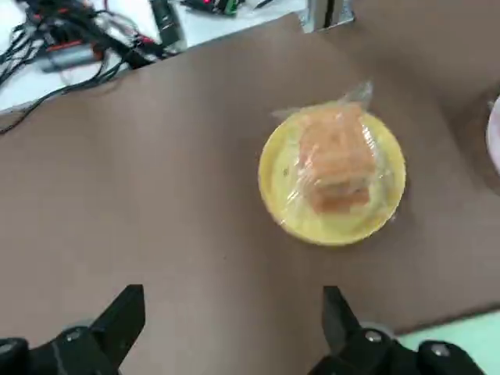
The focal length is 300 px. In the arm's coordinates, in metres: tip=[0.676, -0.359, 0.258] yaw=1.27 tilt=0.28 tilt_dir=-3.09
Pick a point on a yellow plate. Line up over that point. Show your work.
Yellow plate: at (281, 207)
Going straight down, the gripper lands at: (267, 255)
Error right in the image ≈ 0.020 m
Error up in the image ≈ 0.065 m
Image right, in the arm's axes = (cos(yaw), sin(yaw)) = (cos(1.27), sin(1.27)) = (0.296, 0.955)
Image up, in the arm's axes = (-sin(yaw), cos(yaw)) = (-0.955, 0.296)
Move = error right × image right + error up × image up = 0.020 × (0.296, 0.955) + 0.065 × (-0.955, 0.296) = (-0.056, 0.038) m
Goal = tip + move = (0.676, -0.359) + (-0.056, 0.038) = (0.620, -0.321) m
Distance to move = √((-0.056)² + 0.038²) = 0.068 m
Lined up already (within 0.02 m)? 0.068 ≥ 0.02, so no
